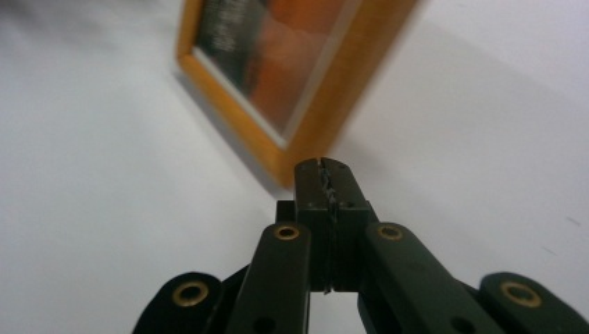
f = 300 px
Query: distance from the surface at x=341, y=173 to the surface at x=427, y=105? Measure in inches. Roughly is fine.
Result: Around 5 in, point to point.
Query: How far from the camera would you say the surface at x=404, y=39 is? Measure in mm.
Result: I'd estimate 236 mm.
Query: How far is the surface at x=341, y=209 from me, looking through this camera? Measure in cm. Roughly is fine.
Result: Close to 8 cm.
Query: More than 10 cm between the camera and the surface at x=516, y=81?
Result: yes
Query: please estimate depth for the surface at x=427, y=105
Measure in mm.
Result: Approximately 194 mm.
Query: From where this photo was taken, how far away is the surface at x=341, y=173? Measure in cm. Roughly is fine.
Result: That's 9 cm.
